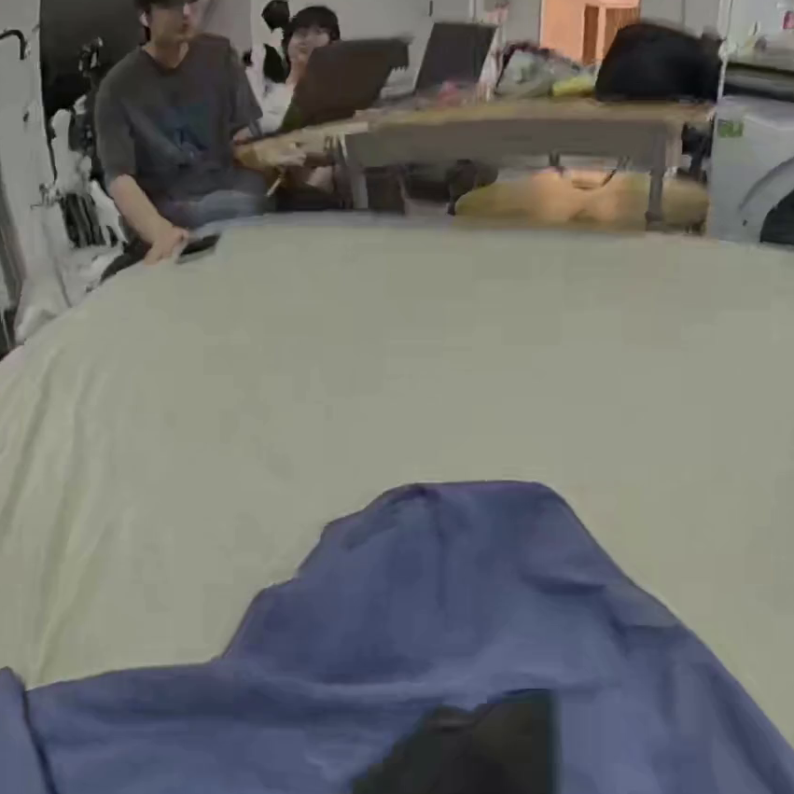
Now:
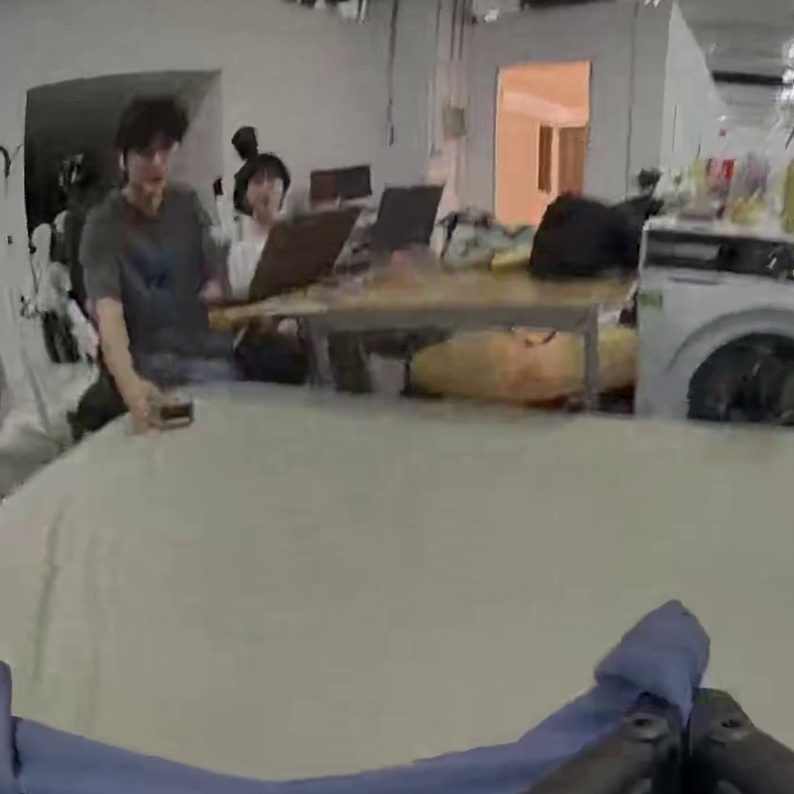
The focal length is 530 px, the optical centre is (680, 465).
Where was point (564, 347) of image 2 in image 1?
[624, 188]
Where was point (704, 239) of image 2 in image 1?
[788, 74]
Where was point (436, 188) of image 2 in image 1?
[487, 30]
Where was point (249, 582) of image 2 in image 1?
[259, 379]
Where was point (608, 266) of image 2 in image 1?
[681, 95]
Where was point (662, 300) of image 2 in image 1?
[741, 131]
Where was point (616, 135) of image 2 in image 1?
[669, 10]
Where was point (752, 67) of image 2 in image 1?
out of view
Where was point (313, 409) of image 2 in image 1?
[352, 230]
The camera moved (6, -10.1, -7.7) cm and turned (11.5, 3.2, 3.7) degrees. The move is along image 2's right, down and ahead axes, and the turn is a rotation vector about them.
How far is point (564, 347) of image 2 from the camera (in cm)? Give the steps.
Same point in image 1: (624, 188)
Lens distortion: too large to triangulate
Estimated depth ≈ 151.2 cm
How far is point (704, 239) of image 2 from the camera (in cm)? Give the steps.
Same point in image 1: (788, 74)
Lens distortion: too large to triangulate
Estimated depth ≈ 99.3 cm
